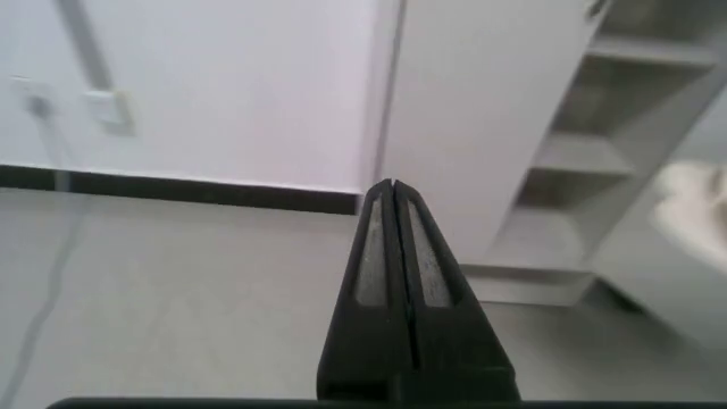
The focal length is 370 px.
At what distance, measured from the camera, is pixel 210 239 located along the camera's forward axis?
815mm

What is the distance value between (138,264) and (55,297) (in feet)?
0.49

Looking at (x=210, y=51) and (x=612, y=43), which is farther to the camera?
(x=210, y=51)

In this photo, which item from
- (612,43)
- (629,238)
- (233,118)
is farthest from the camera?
(233,118)

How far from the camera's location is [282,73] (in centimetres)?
69.1

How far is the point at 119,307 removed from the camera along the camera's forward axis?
2.295 feet

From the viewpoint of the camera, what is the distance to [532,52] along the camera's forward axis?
1.400 feet

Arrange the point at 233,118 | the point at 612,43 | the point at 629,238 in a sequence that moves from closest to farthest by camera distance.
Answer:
1. the point at 612,43
2. the point at 629,238
3. the point at 233,118

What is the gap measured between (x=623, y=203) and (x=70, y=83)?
1043 mm

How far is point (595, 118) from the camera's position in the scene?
2.358ft

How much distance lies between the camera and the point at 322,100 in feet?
2.38

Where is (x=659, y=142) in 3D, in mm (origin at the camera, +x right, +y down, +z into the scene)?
(468, -104, 563)

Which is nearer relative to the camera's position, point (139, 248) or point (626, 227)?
point (626, 227)

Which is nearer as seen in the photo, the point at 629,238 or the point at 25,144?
the point at 629,238

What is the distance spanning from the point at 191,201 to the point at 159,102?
0.24 metres

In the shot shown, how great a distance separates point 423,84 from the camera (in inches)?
17.64

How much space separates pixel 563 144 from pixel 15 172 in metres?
1.17

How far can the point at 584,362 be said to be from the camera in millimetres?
726

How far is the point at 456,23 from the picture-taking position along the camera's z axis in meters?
0.40

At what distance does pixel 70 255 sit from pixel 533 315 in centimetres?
99.2

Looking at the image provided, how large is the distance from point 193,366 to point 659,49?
88.5 cm

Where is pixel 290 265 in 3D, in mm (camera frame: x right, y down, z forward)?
(-151, 121, 791)

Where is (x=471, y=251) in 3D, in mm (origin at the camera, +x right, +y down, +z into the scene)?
(204, 78, 670)
